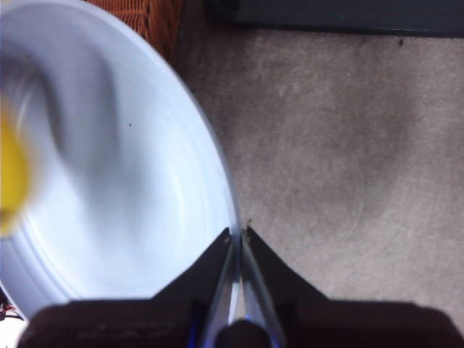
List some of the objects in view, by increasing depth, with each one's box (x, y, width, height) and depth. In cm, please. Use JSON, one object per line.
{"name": "yellow object", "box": [0, 101, 30, 137], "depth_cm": 19.0}
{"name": "brown wicker basket", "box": [86, 0, 97, 61], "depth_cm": 25.5}

